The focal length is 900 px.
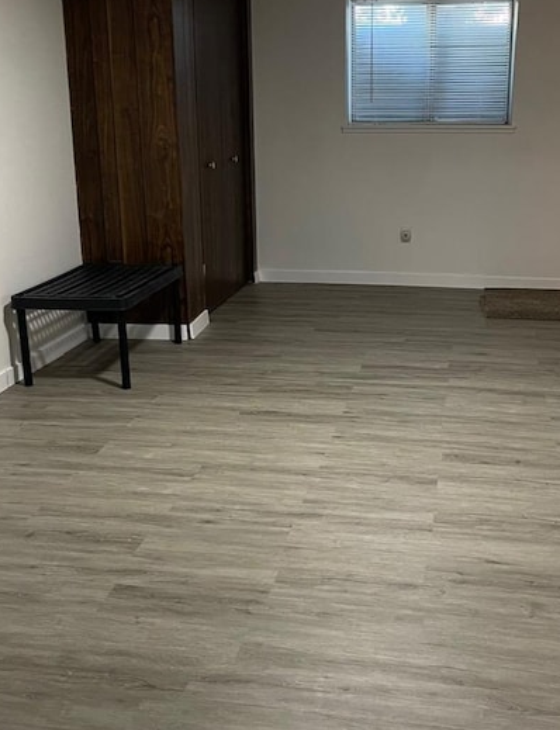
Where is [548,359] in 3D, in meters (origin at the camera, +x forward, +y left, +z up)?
(4.69, -1.41, 0.03)

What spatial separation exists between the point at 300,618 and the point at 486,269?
422cm

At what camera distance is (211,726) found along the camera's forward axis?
6.87 ft

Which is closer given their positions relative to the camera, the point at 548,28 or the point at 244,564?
the point at 244,564

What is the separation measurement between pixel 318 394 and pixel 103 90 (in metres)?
2.02

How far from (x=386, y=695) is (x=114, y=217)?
3424 millimetres

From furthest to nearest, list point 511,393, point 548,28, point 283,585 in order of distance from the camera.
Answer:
point 548,28 → point 511,393 → point 283,585

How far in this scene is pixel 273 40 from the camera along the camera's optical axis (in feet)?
20.2

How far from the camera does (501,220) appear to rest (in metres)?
6.11

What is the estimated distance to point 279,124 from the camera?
248 inches

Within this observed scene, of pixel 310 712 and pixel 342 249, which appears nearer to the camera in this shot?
pixel 310 712

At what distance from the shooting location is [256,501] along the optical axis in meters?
3.18

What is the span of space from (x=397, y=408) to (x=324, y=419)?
0.36m

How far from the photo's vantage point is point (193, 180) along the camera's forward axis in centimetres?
505

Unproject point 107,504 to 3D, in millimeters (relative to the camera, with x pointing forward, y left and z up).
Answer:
(3193, 599, -484)

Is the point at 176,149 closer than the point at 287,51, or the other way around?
the point at 176,149

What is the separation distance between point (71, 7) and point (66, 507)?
2.85m

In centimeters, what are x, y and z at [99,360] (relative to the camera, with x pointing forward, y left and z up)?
(483, 96, 3)

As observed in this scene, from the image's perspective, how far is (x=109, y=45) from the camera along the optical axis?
4.71 meters

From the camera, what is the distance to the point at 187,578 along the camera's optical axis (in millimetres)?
2708

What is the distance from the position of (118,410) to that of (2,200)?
1159mm

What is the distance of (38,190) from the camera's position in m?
4.61

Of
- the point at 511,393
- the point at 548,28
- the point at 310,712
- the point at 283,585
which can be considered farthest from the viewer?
the point at 548,28
